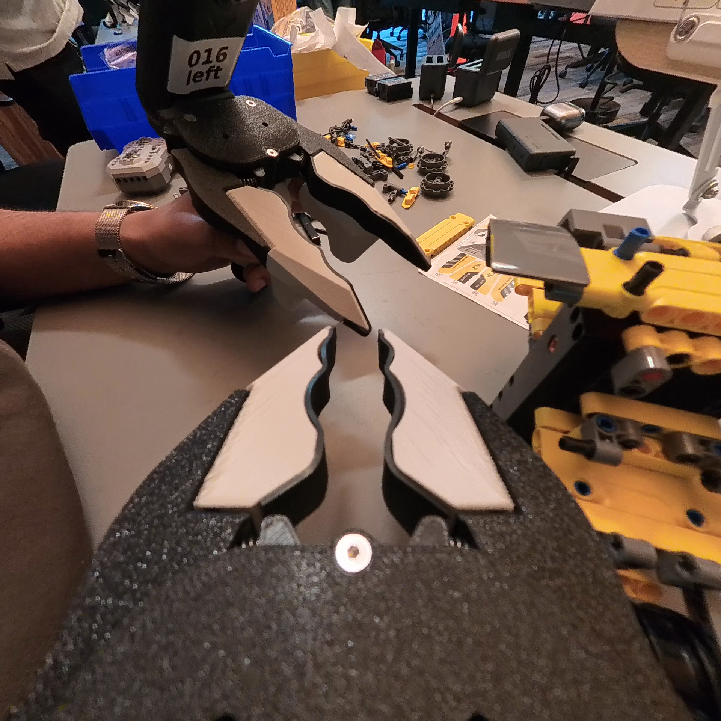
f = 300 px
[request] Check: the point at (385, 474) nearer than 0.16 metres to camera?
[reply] yes
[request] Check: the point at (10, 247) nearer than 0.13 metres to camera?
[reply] no
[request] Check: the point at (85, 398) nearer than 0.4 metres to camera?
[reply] yes
